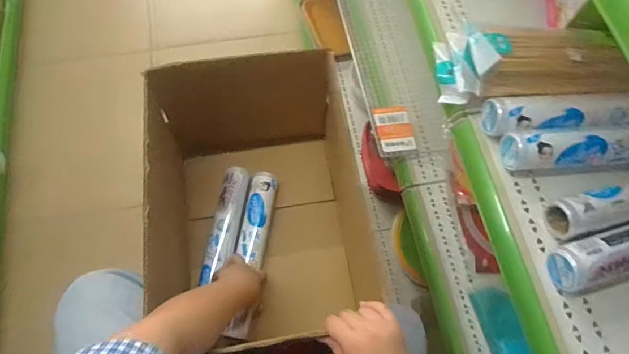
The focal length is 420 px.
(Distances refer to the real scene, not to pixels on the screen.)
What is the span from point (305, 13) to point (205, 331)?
114.3 cm

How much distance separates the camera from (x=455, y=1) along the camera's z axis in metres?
0.641

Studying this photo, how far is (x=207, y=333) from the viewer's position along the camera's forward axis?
1.506 feet

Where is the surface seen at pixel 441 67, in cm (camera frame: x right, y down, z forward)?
(17.3, -14.9, 56.5)

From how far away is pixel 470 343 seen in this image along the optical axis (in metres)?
0.715

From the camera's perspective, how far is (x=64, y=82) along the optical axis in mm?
1386

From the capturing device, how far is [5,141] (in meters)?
1.345

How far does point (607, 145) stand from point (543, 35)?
15.8cm

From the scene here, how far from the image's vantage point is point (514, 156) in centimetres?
50.4

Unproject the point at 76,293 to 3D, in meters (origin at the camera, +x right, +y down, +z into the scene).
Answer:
(-0.385, 0.187, 0.680)

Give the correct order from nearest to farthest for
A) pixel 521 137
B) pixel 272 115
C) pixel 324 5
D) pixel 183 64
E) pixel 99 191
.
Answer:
1. pixel 521 137
2. pixel 183 64
3. pixel 272 115
4. pixel 324 5
5. pixel 99 191

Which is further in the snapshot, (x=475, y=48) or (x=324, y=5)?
(x=324, y=5)

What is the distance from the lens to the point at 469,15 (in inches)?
25.02

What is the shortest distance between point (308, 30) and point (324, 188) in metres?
0.689

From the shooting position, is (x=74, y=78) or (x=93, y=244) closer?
(x=74, y=78)

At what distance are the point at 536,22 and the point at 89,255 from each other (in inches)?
68.69

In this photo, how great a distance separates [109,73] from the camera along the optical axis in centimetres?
143.8

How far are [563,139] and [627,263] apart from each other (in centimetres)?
15.2

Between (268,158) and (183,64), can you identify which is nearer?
(183,64)

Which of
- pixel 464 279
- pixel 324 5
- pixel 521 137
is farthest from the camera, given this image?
pixel 324 5

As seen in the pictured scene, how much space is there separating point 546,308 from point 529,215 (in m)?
0.108

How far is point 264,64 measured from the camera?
27.73 inches

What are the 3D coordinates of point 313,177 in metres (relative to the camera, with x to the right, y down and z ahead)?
(-0.003, 0.000, 0.905)
